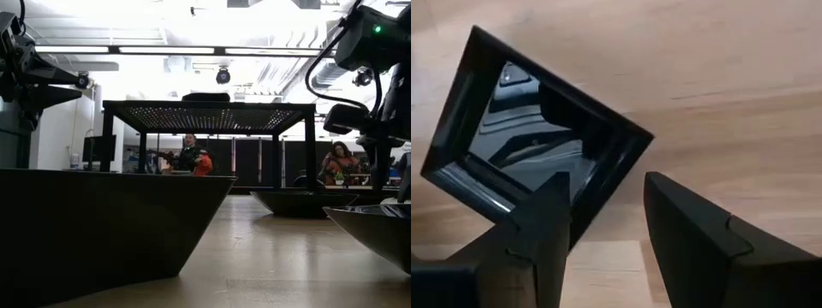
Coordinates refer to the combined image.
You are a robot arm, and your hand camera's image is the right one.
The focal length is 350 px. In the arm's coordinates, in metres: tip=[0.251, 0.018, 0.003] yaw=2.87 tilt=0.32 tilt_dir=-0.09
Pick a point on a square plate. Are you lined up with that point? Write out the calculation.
Square plate: at (535, 136)
Where the gripper would land: (620, 164)
Gap right in the picture: about -0.031 m
Gap up in the picture: about 0.007 m
Picture right, in the arm's axes = (cos(yaw), sin(yaw)) = (cos(2.87), sin(2.87)) = (-0.963, 0.268)
Picture up, in the arm's axes = (-sin(yaw), cos(yaw)) = (-0.268, -0.963)
Move = gap right * picture right + gap up * picture up = -0.031 * (-0.963, 0.268) + 0.007 * (-0.268, -0.963) = (0.028, -0.015) m
Target = tip + move = (0.251, 0.018) + (0.028, -0.015) = (0.279, 0.003) m
Distance to move = sqrt(0.028^2 + (-0.015)^2) = 0.032 m
Lined up (within 0.02 m)? 0.032 >= 0.02, so no
